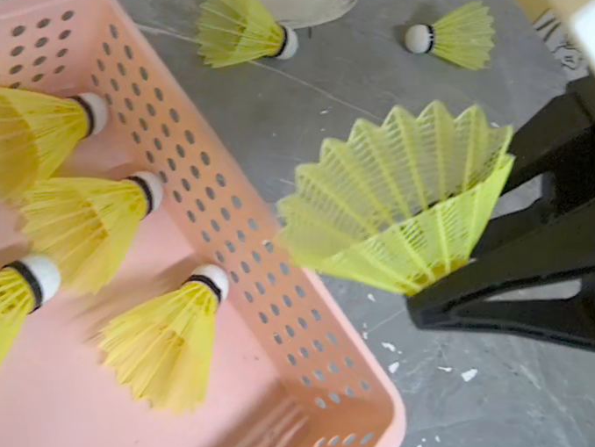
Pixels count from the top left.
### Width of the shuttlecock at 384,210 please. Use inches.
2.2 in

